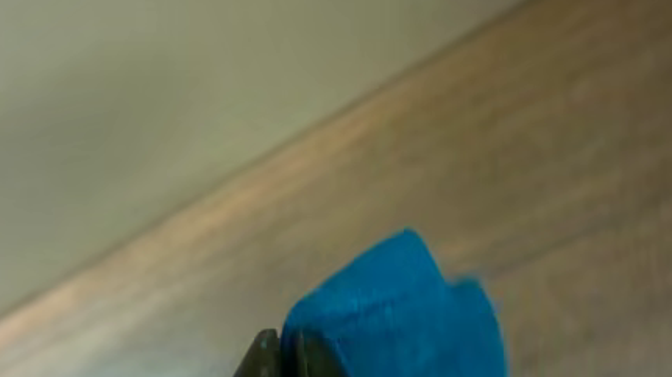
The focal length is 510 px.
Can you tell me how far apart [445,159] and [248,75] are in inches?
4.77

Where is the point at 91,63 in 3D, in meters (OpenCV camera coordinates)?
(-0.097, -0.049, 0.190)

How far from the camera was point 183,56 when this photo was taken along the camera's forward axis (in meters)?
0.21

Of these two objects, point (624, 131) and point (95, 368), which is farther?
point (95, 368)

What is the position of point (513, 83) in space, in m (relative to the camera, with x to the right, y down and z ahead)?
(0.102, -0.061, 0.297)

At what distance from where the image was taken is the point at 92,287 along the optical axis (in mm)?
322

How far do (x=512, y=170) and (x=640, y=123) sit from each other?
68 mm

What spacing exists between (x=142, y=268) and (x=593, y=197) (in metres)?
0.26

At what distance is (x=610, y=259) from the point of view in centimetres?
25.4

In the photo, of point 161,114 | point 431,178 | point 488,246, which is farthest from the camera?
point 431,178

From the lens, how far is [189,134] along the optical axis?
0.857 ft

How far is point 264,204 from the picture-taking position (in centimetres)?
31.1

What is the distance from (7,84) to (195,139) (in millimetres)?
101

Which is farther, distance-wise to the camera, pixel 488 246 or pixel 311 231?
pixel 311 231

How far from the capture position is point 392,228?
286 millimetres

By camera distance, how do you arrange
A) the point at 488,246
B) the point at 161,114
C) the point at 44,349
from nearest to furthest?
the point at 161,114
the point at 488,246
the point at 44,349

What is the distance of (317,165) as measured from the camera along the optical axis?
311 mm

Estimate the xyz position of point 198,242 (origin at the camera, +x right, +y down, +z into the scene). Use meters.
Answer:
(-0.087, 0.034, 0.314)

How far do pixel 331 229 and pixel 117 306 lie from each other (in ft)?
0.48

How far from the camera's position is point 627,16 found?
293 millimetres

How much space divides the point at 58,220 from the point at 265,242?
11.7cm

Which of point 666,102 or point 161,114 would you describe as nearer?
point 161,114

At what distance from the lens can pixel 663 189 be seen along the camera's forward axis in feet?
0.85
